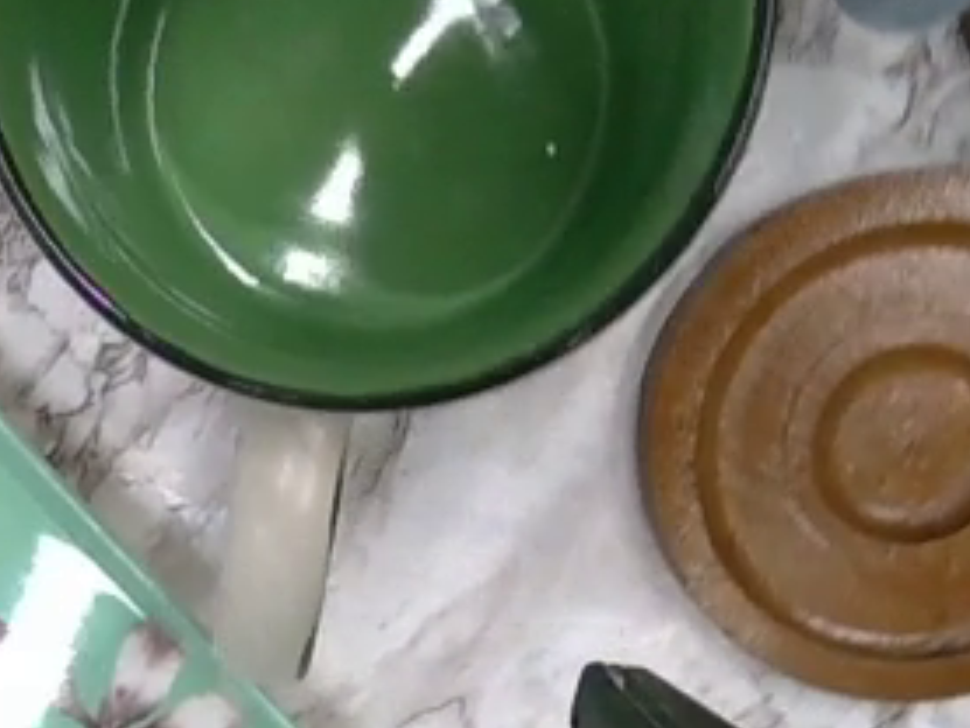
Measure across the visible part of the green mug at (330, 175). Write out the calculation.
Real size ≈ 9.0 cm
Edges: (1, 175), (726, 175)
Size in pixels = 726 - 1 = 725 px
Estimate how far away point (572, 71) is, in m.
0.257
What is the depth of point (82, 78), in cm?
21.4
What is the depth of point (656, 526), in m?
0.287
